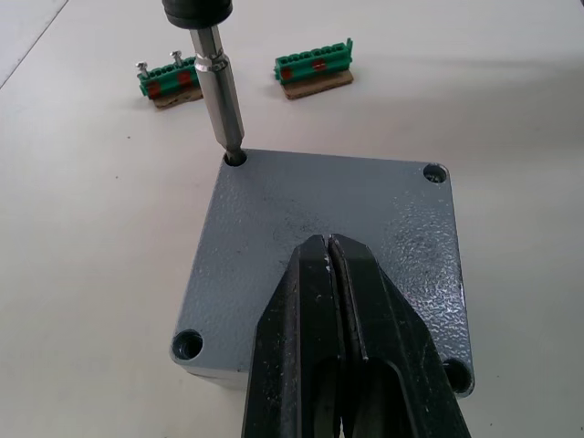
The range from the camera to the surface at x=390, y=217 is 4.1 inches.
The range from the camera to the surface at x=424, y=240 is 4.0 inches.
Of the surface at x=411, y=126 and the surface at x=44, y=318, the one in front from the camera's view is the surface at x=44, y=318.
The distance between the lens and the surface at x=200, y=245 is 4.0 inches.
